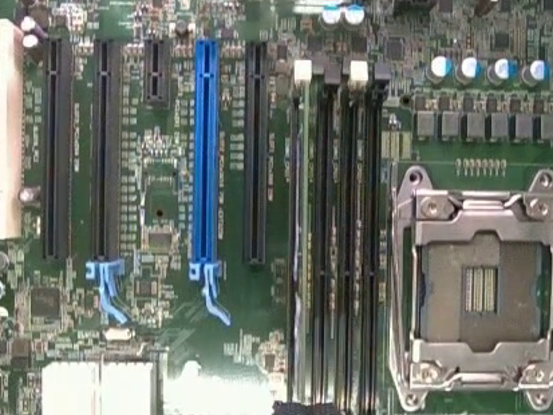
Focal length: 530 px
The distance between the lens and the surface at [54, 317] is 22.2 cm.
The surface at [358, 402] lies at roughly 22.1 cm from the camera.
The direct distance between the surface at [331, 234] and the surface at [54, 317] works out to 12.2 cm.
Relative to the camera, the surface at [484, 126] sits at a depth of 22.0 cm.
The surface at [89, 3] is at a depth of 22.5 cm.
